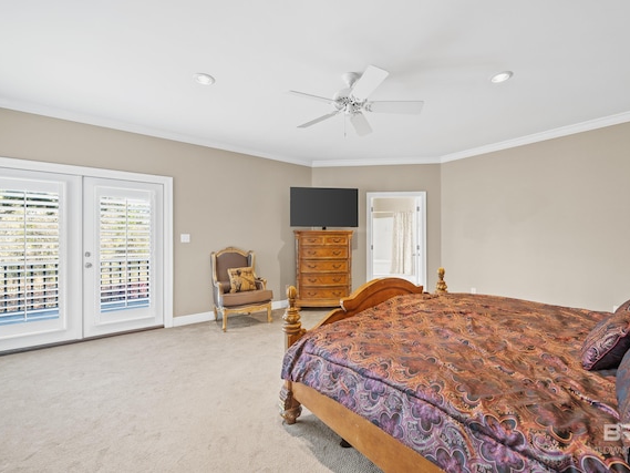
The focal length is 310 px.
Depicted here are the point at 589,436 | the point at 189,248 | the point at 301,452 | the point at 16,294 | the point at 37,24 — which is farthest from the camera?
the point at 189,248

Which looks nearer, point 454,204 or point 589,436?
point 589,436

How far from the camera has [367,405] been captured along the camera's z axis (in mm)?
1418

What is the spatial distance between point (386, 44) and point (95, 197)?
3.65 meters

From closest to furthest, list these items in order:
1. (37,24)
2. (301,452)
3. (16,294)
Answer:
(301,452) < (37,24) < (16,294)

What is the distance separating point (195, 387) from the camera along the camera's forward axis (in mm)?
2621

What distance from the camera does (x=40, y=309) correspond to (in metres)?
3.51

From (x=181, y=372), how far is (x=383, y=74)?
119 inches

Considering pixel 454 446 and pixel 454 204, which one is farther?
pixel 454 204

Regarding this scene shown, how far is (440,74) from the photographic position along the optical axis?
2681 millimetres

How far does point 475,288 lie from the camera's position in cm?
500

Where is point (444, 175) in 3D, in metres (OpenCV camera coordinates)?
(2.28, -1.07, 5.40)

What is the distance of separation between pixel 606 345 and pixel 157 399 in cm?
283

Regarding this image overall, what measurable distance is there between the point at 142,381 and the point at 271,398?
3.91 ft

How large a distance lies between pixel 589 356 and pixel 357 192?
4238mm

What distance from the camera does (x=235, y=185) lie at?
4951mm

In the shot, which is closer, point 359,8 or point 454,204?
point 359,8

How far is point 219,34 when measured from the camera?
2.20 meters

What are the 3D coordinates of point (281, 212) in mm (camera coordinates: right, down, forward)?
(-579, -430, 5495)

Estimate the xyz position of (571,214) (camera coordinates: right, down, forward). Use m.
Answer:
(3.35, -0.29, 3.96)

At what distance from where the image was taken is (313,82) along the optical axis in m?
2.84

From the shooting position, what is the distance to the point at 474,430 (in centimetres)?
106

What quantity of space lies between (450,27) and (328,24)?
0.82 metres
